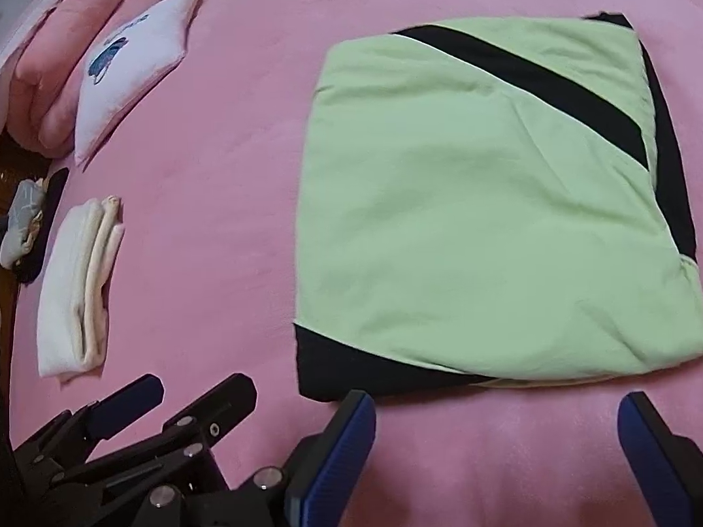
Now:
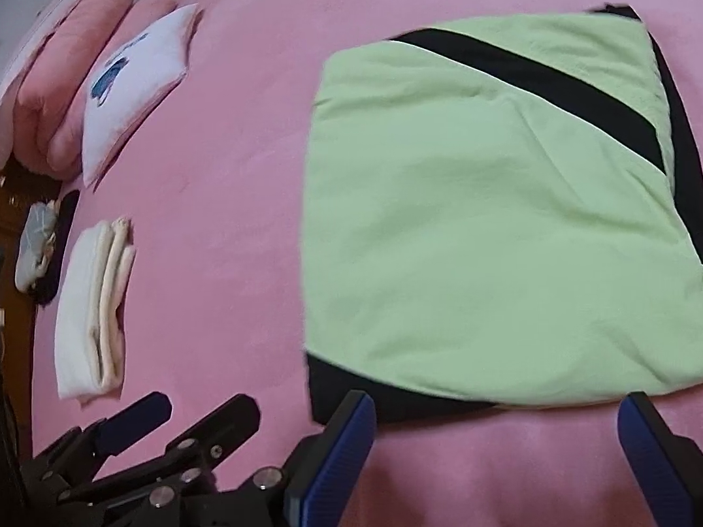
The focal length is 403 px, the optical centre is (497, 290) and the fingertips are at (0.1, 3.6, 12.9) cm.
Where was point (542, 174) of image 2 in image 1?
[532, 166]
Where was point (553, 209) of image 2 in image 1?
[540, 198]
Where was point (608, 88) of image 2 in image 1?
[598, 90]
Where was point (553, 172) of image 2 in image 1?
[542, 164]
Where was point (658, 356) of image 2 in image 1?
[637, 336]
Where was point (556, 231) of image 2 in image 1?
[542, 219]
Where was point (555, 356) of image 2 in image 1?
[538, 334]
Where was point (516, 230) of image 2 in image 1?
[505, 216]
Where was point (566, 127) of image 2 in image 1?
[556, 124]
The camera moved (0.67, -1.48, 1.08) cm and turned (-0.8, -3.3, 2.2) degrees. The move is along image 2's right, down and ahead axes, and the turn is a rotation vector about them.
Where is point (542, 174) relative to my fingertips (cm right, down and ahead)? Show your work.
Same point in image 1: (532, 166)
Lens distortion: too large to triangulate
Estimated depth ≈ 24.3 cm
Right of the camera ≈ 2.8 cm
Down from the camera ≈ -7.2 cm
From the fingertips = (right, down, depth) - fingertips = (2.8, -7.2, 24.3) - (0.1, 3.6, 12.9) = (2.7, -10.8, 11.4) cm
If I closed now, would that point be between the fingertips? no
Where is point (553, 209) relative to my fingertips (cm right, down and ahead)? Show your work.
Same point in image 1: (540, 198)
Lens distortion: small
With the camera's turn undone = (540, 198) rotated by (0.8, 3.3, -2.2) degrees = (560, 189)
Parallax in y = 189 - 209 = -20 px
Pixels from centre = 189 - 290 = -101 px
Depth = (focal length · move down - pixels from centre · move ahead) / parallax = (403 · (-1.48) - (-101) · 1.08) / (-20) = (-596.44 - (-109.08)) / (-20) = -487.36 / (-20) = 24.4 cm
Right of the camera = (x - centre x) · depth / focal length = (553 - 497) · 24.4 / 403 = 3.4 cm
Down from the camera = (y - centre y) · depth / focal length = (209 - 290) · 24.4 / 403 = -4.9 cm
From the fingertips = (right, down, depth) - fingertips = (3.4, -4.9, 24.4) - (0.1, 3.6, 12.9) = (3.3, -8.5, 11.5) cm
If I closed now, would that point be between the fingertips? no
